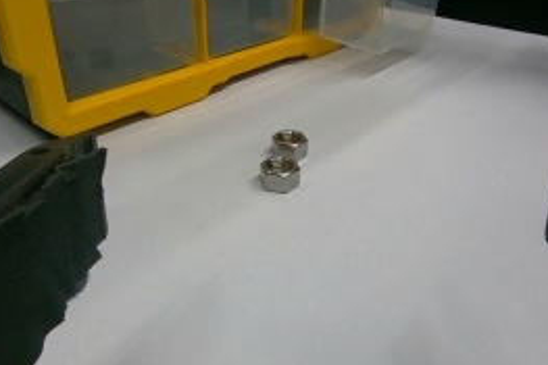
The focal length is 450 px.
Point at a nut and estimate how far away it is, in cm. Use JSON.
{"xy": [282, 172], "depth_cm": 25.5}
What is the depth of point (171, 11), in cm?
33.1
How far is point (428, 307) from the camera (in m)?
0.187
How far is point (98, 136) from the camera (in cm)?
30.5
